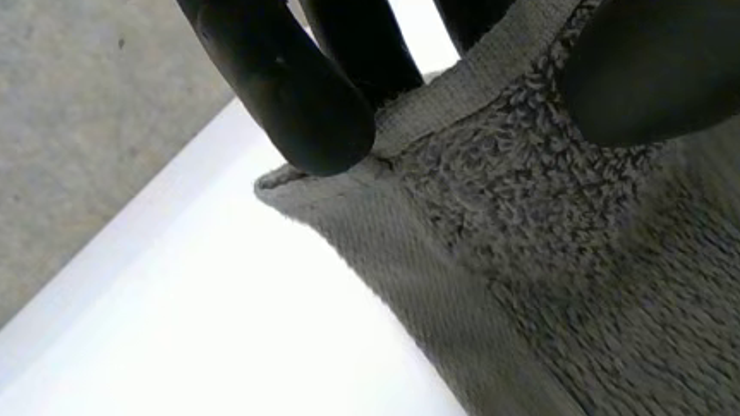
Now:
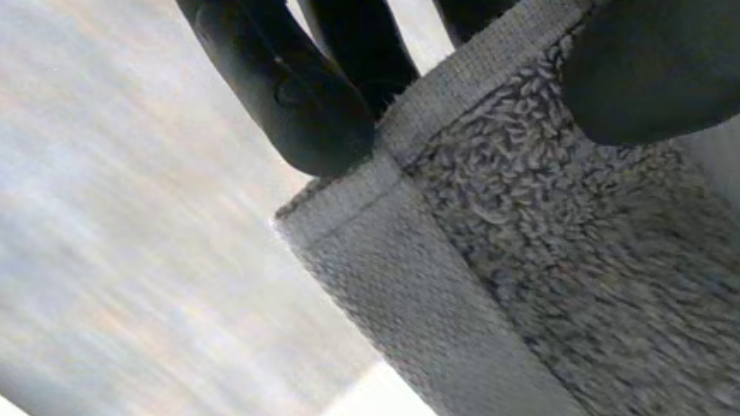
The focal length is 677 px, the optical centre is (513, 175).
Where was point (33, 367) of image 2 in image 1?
out of view
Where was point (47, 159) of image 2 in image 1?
out of view
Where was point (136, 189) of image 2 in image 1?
out of view
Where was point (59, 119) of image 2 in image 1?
out of view
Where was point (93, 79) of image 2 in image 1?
out of view
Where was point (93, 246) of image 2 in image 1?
out of view
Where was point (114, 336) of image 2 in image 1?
out of view
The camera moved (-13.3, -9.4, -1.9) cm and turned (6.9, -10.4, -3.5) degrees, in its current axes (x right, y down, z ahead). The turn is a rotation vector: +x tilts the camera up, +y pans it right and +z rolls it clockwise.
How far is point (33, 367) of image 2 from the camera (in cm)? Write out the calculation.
In image 1: out of view, so can't triangulate
Depth ≈ 56.9 cm
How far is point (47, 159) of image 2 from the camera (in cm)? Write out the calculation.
In image 1: out of view, so can't triangulate
Depth ≈ 54.9 cm
